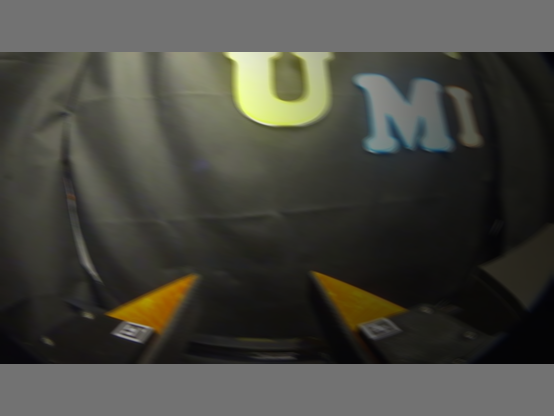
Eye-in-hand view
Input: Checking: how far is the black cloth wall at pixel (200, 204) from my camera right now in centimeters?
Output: 56.8 centimetres
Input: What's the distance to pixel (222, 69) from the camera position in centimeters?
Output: 50.2 centimetres
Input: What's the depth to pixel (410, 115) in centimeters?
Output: 58.3 centimetres
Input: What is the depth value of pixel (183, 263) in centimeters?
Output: 58.9 centimetres
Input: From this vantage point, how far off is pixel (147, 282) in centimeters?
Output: 55.6 centimetres
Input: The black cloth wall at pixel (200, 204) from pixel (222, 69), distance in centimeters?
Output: 45.0 centimetres
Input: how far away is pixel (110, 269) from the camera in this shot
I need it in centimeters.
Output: 50.2 centimetres
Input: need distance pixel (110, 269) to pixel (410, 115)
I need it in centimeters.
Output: 110.0 centimetres
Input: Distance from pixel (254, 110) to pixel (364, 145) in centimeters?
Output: 34.3 centimetres
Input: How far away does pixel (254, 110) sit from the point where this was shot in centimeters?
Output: 55.0 centimetres
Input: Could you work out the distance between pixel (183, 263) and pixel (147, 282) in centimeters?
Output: 14.7 centimetres
